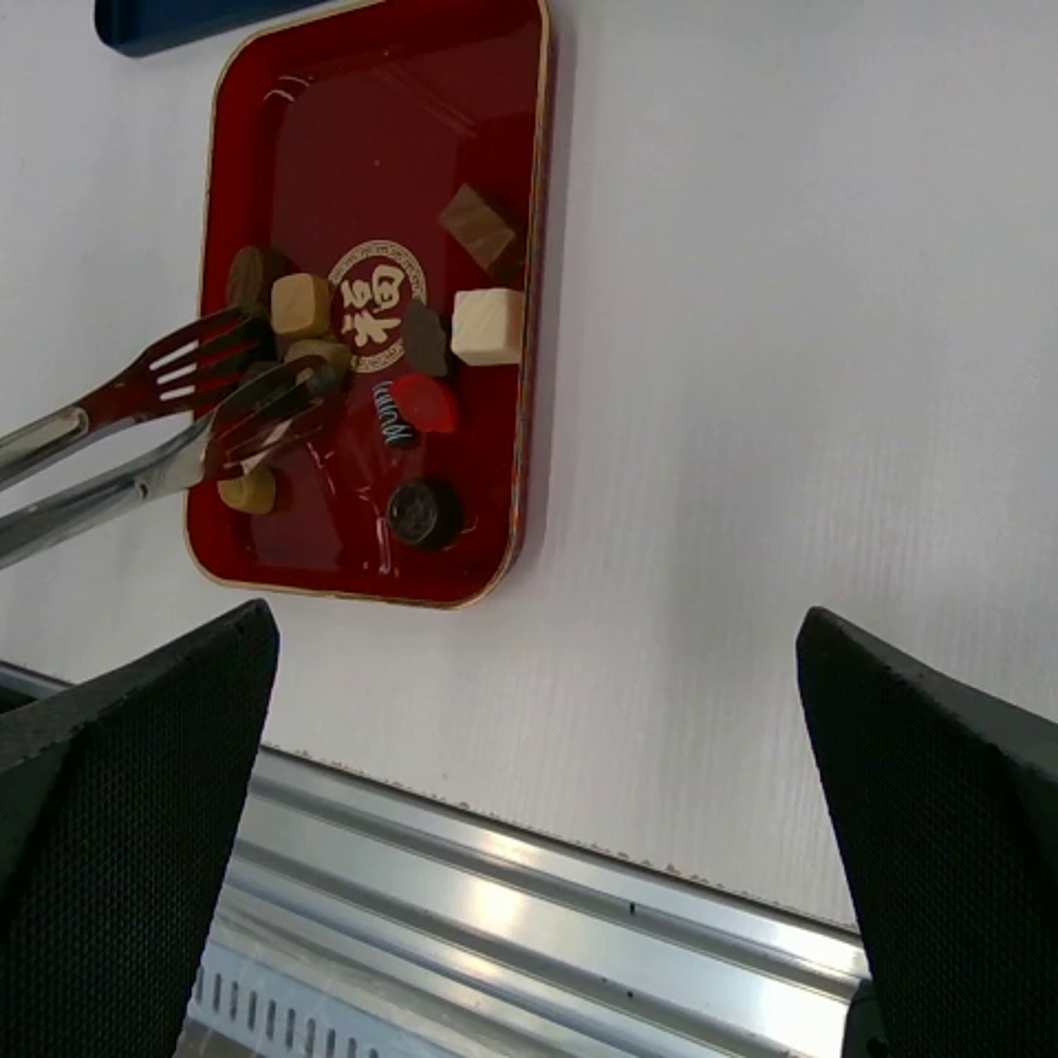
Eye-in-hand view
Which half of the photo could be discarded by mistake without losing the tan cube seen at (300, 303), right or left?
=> right
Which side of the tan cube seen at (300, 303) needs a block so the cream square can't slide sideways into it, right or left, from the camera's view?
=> right
